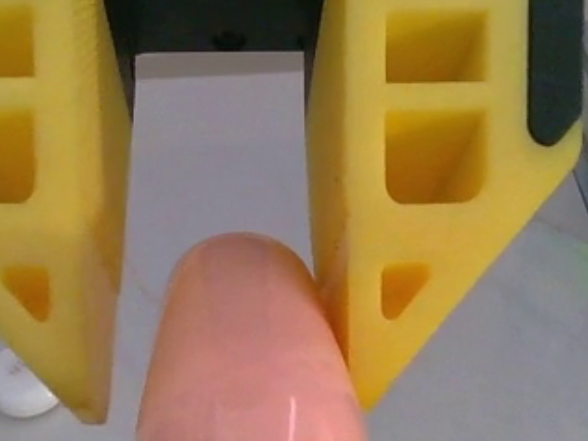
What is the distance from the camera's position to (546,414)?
0.39 m

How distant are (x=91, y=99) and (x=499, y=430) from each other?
34.8 centimetres

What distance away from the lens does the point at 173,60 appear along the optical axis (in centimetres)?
69.4

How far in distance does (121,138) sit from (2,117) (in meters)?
0.03

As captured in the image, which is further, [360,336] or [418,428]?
[418,428]

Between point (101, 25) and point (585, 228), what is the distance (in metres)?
0.45

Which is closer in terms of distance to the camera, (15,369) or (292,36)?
(292,36)

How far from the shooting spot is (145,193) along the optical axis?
0.54 meters

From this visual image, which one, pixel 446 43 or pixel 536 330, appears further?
pixel 536 330

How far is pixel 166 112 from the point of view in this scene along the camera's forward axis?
0.62 metres

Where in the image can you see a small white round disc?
[25,386]

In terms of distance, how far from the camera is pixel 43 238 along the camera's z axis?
0.07 meters

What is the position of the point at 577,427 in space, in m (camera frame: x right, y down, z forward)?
(0.145, 0.106, 0.379)

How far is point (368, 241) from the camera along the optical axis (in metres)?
0.07

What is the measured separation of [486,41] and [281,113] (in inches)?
21.18

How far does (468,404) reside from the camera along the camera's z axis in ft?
1.29

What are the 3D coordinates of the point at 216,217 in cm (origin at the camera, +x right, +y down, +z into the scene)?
(-5.6, -0.2, 51.8)

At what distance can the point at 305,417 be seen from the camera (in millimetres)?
58
